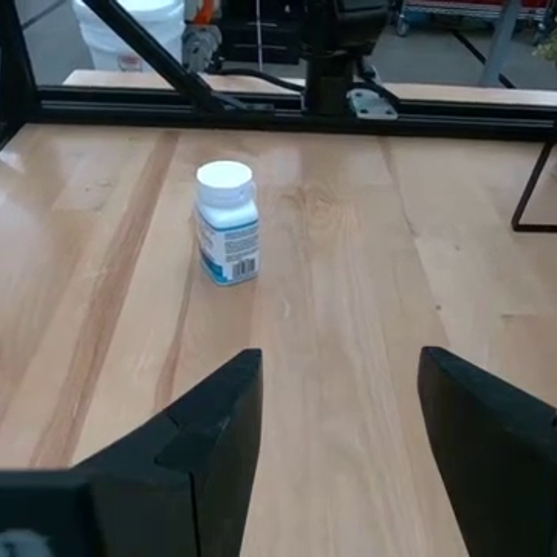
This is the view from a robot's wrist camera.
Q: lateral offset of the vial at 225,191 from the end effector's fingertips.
Left by 2.3 in
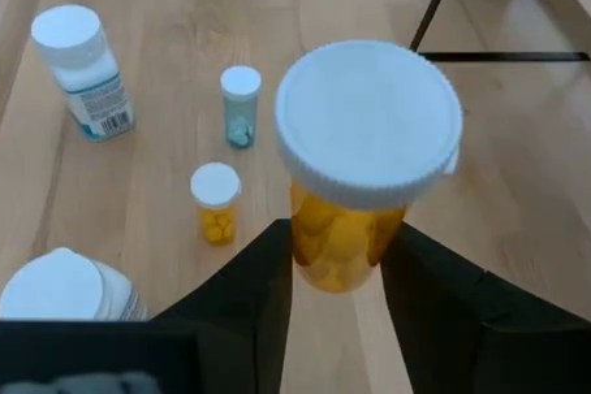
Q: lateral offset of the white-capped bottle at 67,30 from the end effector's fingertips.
Left by 5.7 in
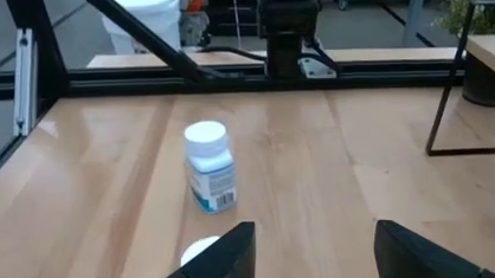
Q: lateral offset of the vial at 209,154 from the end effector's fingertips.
Left by 3.0 in
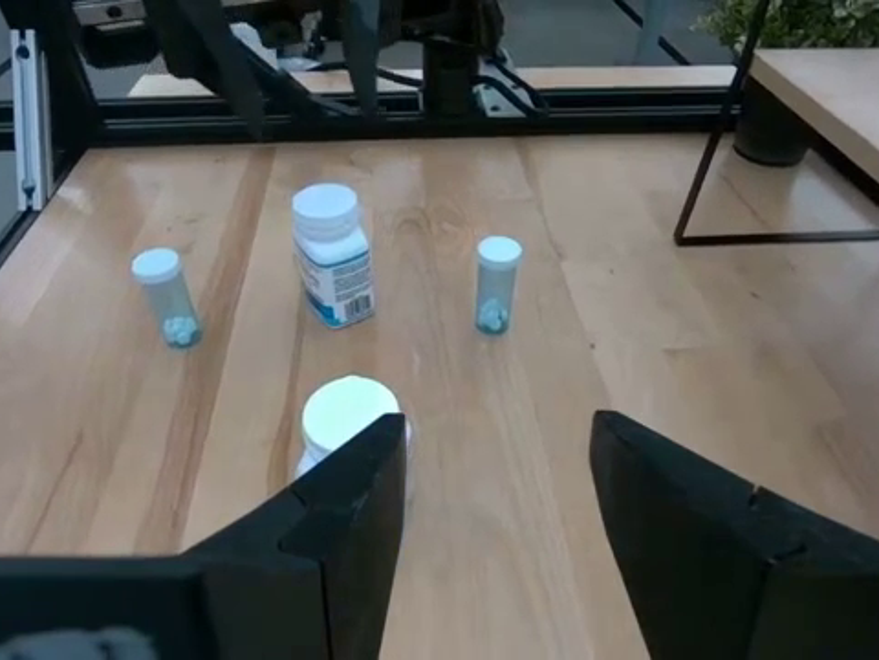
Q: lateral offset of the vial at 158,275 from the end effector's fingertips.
Left by 6.9 in
